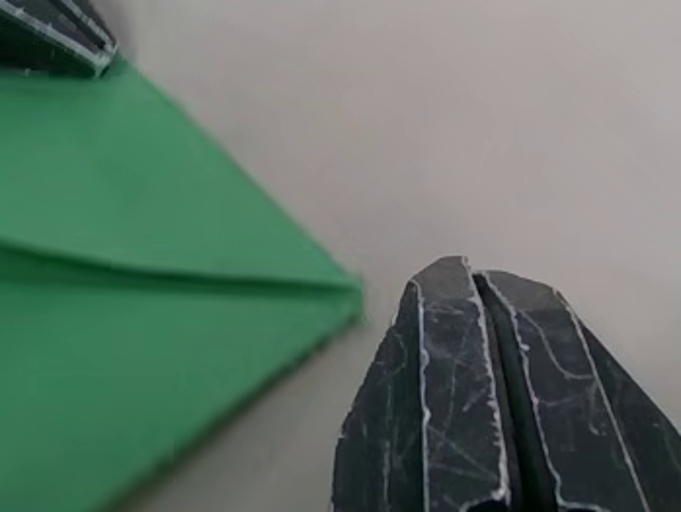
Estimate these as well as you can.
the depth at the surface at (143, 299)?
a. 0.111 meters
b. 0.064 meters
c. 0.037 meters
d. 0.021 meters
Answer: a. 0.111 meters
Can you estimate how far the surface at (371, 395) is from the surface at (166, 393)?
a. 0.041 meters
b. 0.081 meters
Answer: a. 0.041 meters
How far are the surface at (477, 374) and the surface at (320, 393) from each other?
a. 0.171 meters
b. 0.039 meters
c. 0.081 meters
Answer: b. 0.039 meters
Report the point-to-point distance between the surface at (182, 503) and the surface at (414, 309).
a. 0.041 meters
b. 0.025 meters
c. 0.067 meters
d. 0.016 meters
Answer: a. 0.041 meters
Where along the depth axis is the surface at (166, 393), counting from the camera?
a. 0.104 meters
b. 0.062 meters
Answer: a. 0.104 meters
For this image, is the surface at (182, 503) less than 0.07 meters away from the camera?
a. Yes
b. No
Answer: b. No
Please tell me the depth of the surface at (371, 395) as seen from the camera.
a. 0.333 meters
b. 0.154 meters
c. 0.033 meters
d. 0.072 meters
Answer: d. 0.072 meters
